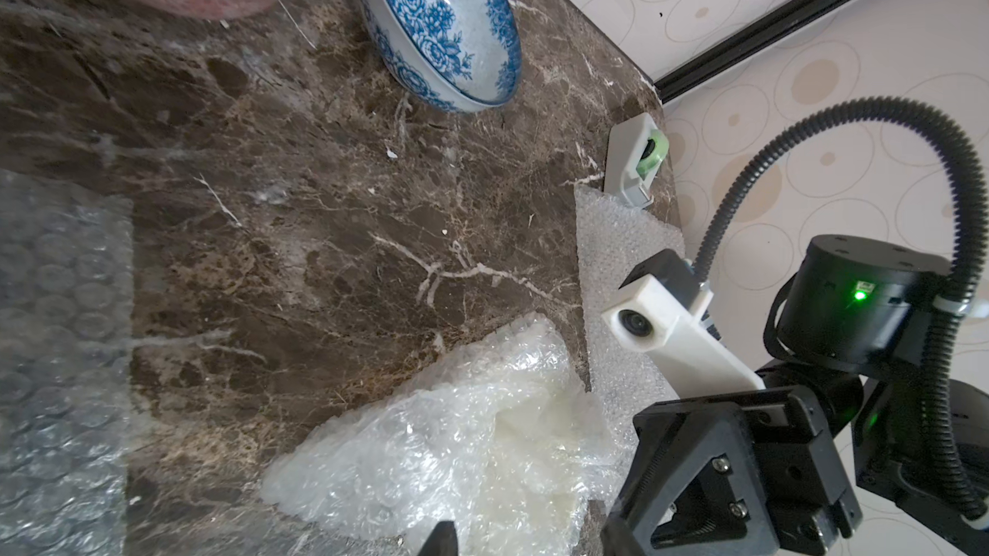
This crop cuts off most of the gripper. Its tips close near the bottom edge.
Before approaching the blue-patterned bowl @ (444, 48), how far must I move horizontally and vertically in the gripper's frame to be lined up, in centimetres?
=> 6.1cm left / 13.7cm up.
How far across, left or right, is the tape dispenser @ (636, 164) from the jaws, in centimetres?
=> 13.2cm right.
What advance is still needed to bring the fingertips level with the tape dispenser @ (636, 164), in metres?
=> 0.426m.
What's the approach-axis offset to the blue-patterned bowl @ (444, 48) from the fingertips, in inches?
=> 10.7in.
